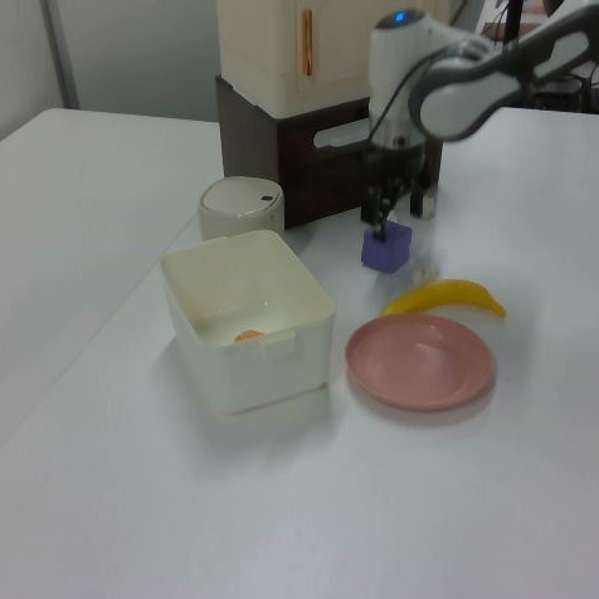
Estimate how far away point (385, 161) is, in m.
1.152
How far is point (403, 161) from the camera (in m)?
1.142
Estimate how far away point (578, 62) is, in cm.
90.0
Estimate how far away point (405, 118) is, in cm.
108.9
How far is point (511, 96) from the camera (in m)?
0.940
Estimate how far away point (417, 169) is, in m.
1.158
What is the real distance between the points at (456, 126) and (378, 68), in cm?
15.7
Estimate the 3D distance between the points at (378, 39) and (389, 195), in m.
0.246
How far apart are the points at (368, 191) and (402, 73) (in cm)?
19.1
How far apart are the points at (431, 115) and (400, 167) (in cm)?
17.8
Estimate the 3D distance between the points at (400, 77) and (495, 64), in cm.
15.5
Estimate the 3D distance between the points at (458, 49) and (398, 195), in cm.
25.3
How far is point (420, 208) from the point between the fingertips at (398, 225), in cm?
4.8
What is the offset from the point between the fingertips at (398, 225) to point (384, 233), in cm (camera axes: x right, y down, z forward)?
-3.0, 1.6, -3.9
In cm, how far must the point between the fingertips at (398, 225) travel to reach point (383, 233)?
5.3
